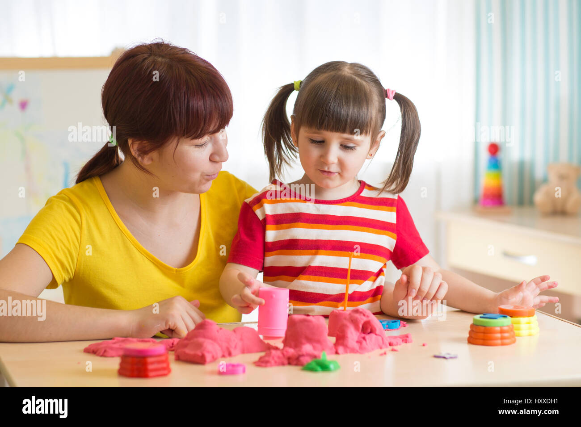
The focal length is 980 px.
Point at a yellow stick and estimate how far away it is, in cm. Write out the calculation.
Position in the image: (347, 283)
Edges: (344, 309), (351, 252)
Span in pixels = √((351 − 344)² + (309 − 252)²) = 57 px
Real span ≈ 8.7 cm
Distance from the camera = focal length × real span / span in pixels = 980 × 8.7 / 57 = 149.6 cm
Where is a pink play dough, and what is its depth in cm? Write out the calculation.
Position in the image: (317, 341)
Edges: (254, 362), (410, 334)
Span in pixels = √((410 − 254)² + (362 − 334)²) = 158 px
Real span ≈ 20.5 cm
Distance from the camera = focal length × real span / span in pixels = 980 × 20.5 / 158 = 127.2 cm
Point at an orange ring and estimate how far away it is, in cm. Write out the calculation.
Position in the image: (491, 341)
Edges: (468, 341), (516, 341)
Span in pixels = 516 − 468 = 48 px
Real span ≈ 6.4 cm
Distance from the camera = focal length × real span / span in pixels = 980 × 6.4 / 48 = 130.7 cm
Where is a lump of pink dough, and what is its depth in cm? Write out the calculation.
Position in the image: (217, 343)
Edges: (175, 347), (274, 347)
Span in pixels = 274 − 175 = 99 px
Real span ≈ 12.8 cm
Distance from the camera = focal length × real span / span in pixels = 980 × 12.8 / 99 = 126.7 cm
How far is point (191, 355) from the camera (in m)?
1.237
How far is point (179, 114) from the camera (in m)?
1.464
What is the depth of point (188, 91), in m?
1.473
